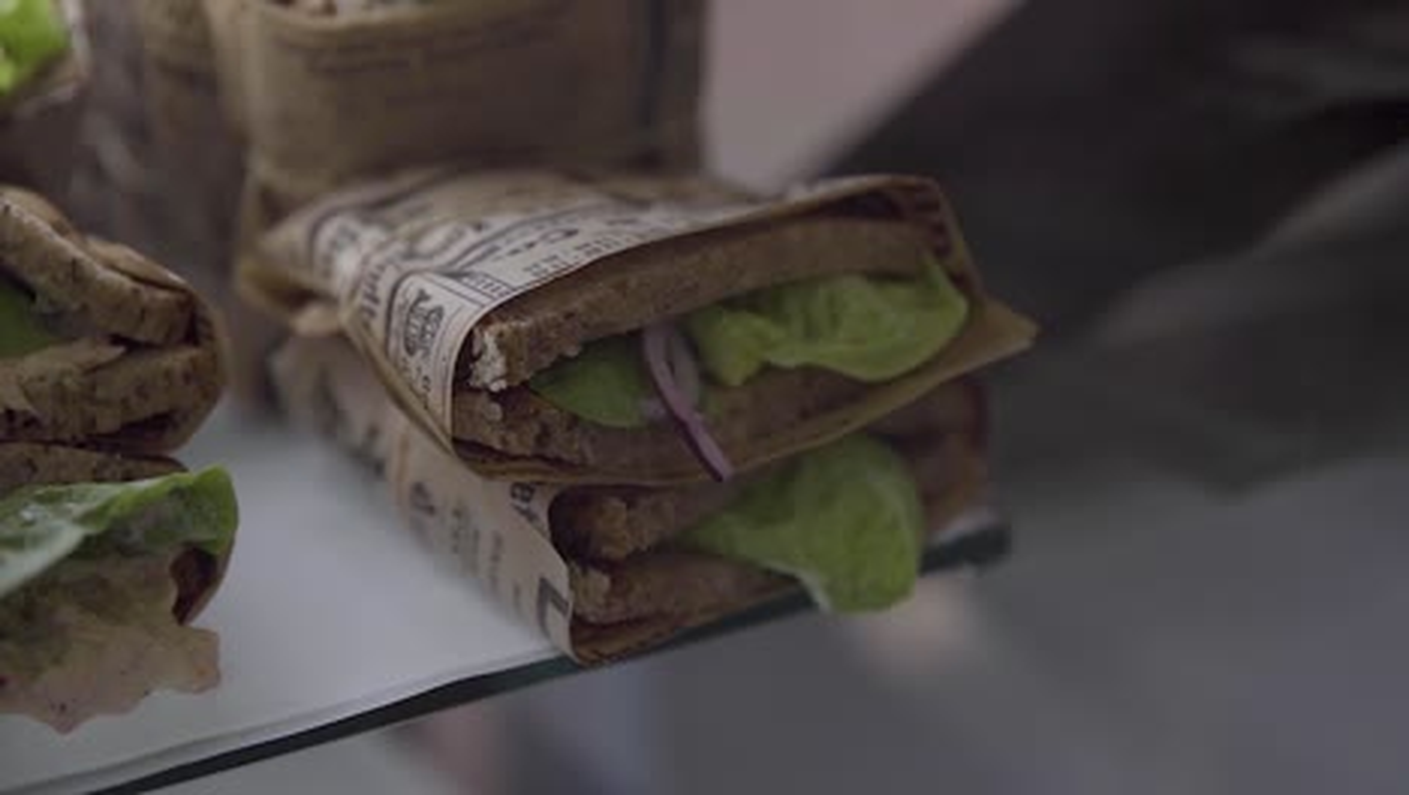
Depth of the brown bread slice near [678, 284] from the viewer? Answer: 0.601 m
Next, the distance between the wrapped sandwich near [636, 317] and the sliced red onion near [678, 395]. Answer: 0.020 m
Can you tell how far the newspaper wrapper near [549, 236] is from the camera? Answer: 0.615 m
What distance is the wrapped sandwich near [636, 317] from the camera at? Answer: 0.597 m
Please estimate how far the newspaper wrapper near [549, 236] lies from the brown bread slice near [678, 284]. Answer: 0.032 m
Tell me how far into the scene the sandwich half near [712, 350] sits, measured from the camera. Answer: 0.615 m
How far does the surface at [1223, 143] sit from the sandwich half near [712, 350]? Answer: 0.246 m
